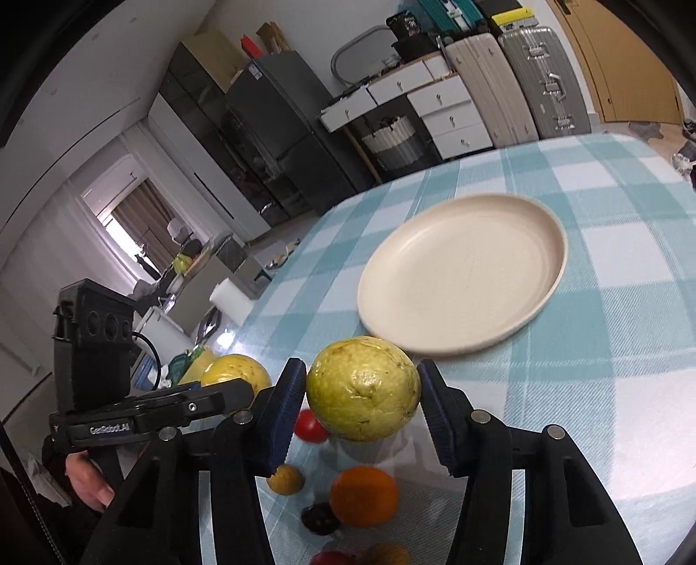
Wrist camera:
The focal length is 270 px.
the surface at (x=490, y=166) depth: 37.6 cm
the surface at (x=456, y=122) depth value: 134.0 cm
measured depth of the surface at (x=249, y=462): 6.1 cm
farther item, the surface at (x=202, y=211) vs the surface at (x=374, y=318): the surface at (x=202, y=211)
the surface at (x=452, y=289) distance from lens: 24.7 cm
the surface at (x=206, y=126) depth estimate: 208.1 cm
Distance (the surface at (x=202, y=211), the surface at (x=374, y=318)): 368.1 cm
